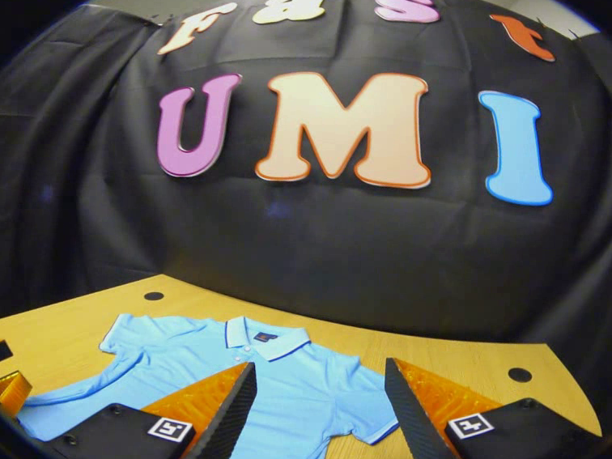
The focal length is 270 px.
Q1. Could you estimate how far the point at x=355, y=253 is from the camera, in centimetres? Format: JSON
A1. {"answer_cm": 52.9}

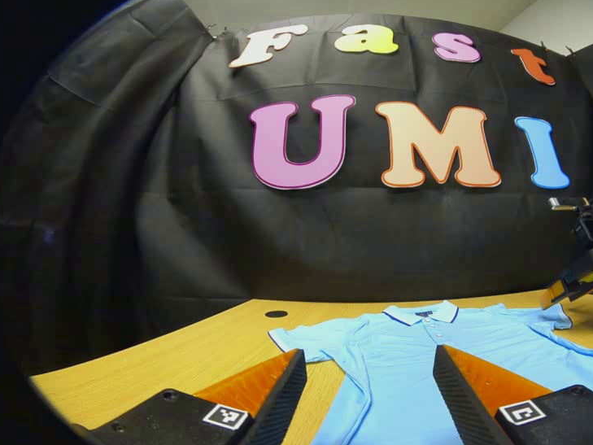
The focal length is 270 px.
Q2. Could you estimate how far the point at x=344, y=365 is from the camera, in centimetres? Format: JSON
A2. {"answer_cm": 27.8}

